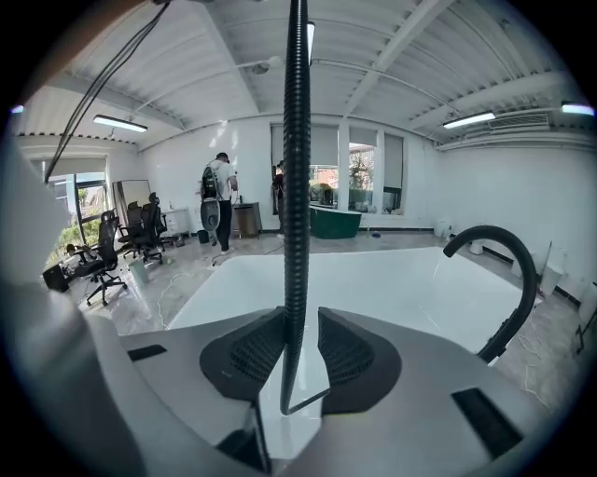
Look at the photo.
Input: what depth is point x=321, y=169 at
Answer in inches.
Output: It's 120.4 in away.
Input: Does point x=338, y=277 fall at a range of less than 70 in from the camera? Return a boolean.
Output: True
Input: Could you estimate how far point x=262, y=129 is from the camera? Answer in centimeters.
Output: About 254.8 cm from the camera.
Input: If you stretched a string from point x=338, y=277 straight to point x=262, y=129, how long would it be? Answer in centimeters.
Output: About 334.6 cm, straight-line.
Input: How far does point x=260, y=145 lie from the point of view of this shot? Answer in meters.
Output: I'd estimate 2.667 m.
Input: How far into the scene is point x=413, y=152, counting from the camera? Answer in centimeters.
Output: The depth is 274.4 cm.
